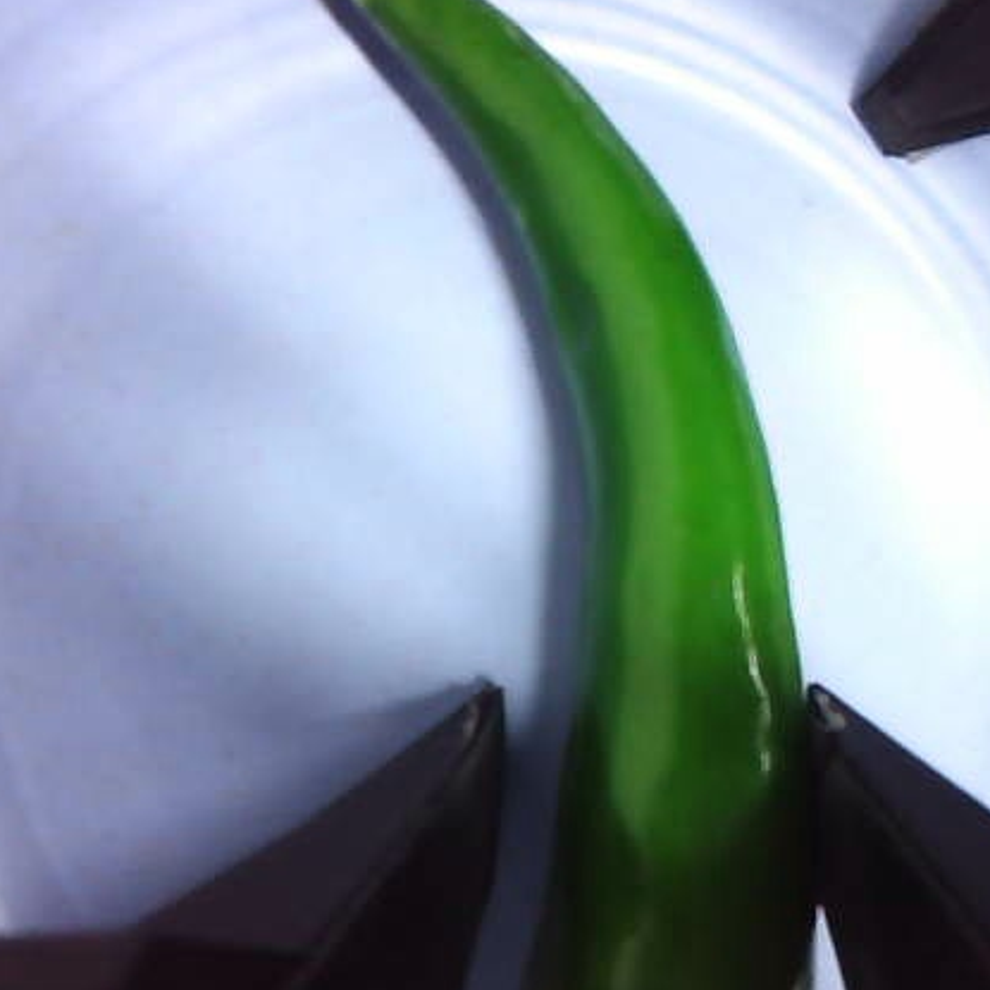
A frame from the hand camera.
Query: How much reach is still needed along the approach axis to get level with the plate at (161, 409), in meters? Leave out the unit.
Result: 0.014
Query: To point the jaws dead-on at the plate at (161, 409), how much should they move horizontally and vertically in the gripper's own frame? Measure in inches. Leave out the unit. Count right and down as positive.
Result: (-2.4, -1.4)
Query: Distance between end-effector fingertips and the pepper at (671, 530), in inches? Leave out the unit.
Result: 1.0
